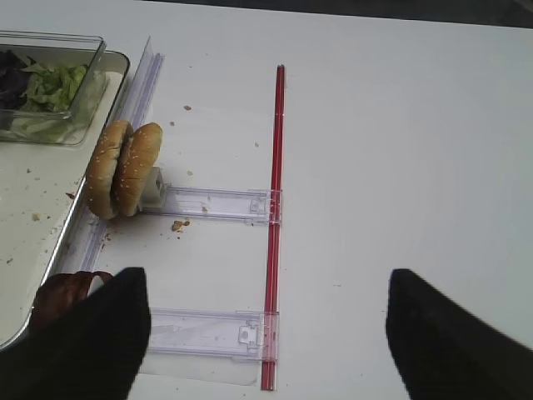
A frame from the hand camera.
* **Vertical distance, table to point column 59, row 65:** 2.9 centimetres.
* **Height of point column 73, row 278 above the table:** 5.6 centimetres.
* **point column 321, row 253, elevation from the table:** 0.0 centimetres.
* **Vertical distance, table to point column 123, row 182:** 6.9 centimetres.
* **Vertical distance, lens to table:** 34.3 centimetres.
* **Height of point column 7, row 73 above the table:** 3.3 centimetres.
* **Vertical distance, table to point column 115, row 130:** 8.9 centimetres.
